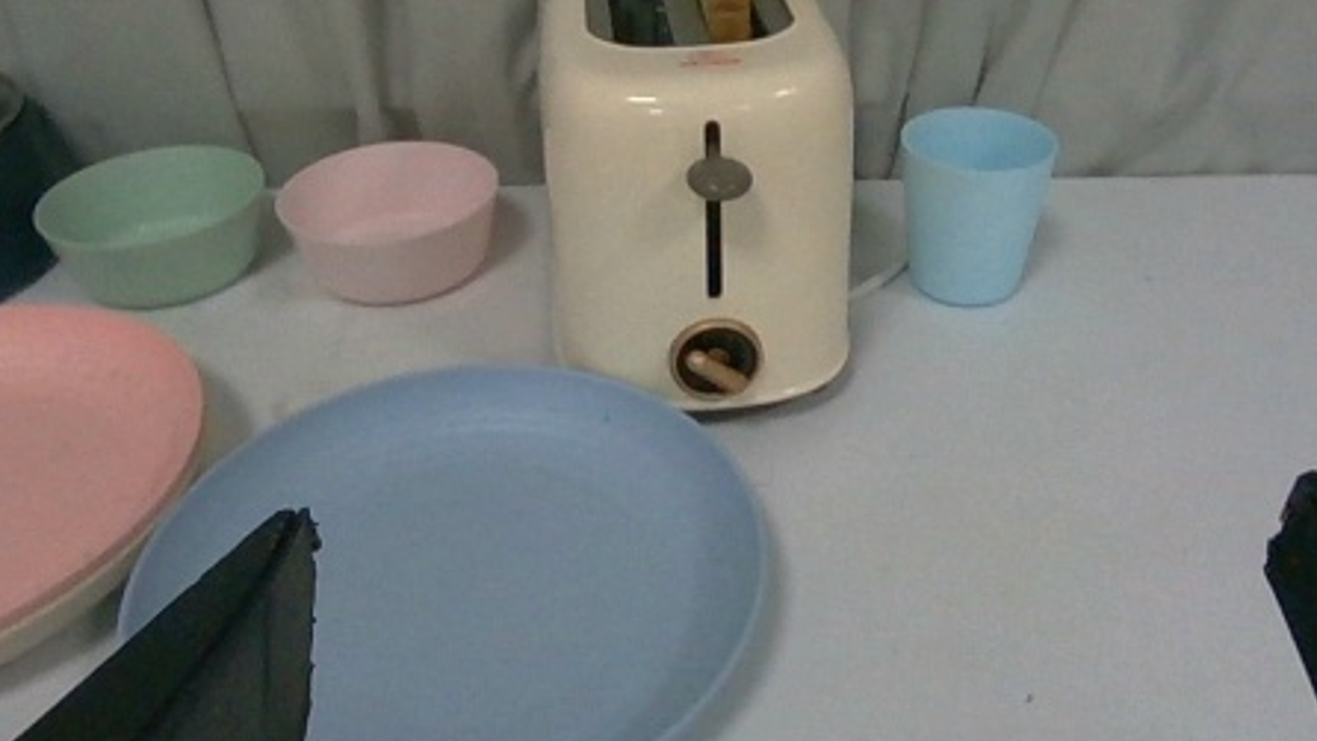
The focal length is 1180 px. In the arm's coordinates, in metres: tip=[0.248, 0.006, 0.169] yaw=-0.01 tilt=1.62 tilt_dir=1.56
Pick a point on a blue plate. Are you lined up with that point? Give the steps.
Blue plate: pixel (541, 565)
Going straight down, the gripper lands: below the image
Gap right in the image ≈ -0.059 m
Gap up in the image ≈ 0.259 m
Image right, in the arm's axes = (cos(yaw), sin(yaw)) = (cos(-0.01), sin(-0.01)) = (1.000, -0.010)
Image up, in the arm's axes = (-sin(yaw), cos(yaw)) = (0.010, 1.000)
Move = gap right × image right + gap up × image up = -0.059 × (1.000, -0.010) + 0.259 × (0.010, 1.000) = (-0.056, 0.260) m
Goal = tip + move = (0.248, 0.006) + (-0.056, 0.260) = (0.192, 0.266) m
Distance to move = √((-0.056)² + 0.260²) = 0.266 m
Lined up (within 0.02 m)? 0.266 ≥ 0.02, so no
